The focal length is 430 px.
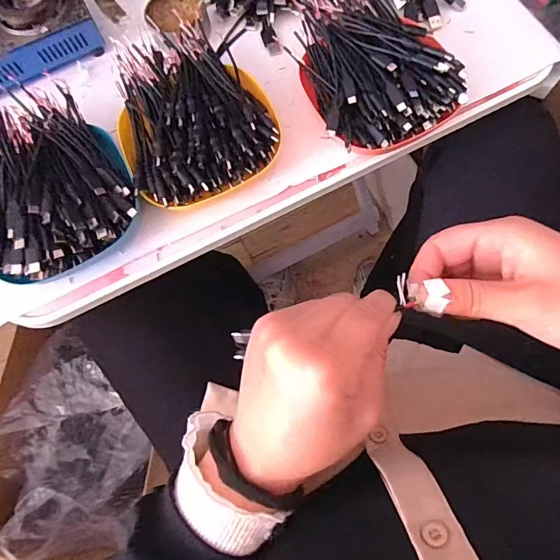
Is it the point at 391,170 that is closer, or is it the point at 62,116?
the point at 62,116

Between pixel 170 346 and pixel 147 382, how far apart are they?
67 millimetres

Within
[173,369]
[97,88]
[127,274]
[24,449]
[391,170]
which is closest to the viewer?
[127,274]

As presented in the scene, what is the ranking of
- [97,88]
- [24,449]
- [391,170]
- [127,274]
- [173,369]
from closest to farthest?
1. [127,274]
2. [97,88]
3. [173,369]
4. [24,449]
5. [391,170]

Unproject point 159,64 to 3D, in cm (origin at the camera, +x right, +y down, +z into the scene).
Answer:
(-11.1, -20.1, 39.5)

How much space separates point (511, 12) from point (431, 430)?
0.429 meters

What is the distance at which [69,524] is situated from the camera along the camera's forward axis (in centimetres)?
63.4

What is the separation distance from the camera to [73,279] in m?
0.387

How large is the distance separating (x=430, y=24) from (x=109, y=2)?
1.181 ft

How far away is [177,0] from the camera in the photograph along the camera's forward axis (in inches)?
17.78

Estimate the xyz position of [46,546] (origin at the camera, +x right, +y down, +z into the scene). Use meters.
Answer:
(-0.300, 0.342, 0.592)

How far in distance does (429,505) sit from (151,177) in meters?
0.309

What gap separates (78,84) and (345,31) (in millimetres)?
278

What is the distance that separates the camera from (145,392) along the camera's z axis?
0.531 meters

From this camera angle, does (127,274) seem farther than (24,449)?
No

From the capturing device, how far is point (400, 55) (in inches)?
13.80

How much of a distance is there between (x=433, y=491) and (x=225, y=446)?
113 mm

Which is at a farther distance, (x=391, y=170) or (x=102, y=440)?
(x=391, y=170)

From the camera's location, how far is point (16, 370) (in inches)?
27.00

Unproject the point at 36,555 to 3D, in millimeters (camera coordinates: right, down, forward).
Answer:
(-310, 351, 587)

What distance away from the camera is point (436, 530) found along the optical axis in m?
0.203

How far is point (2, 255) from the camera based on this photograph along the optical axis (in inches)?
13.56

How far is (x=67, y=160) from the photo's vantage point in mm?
370
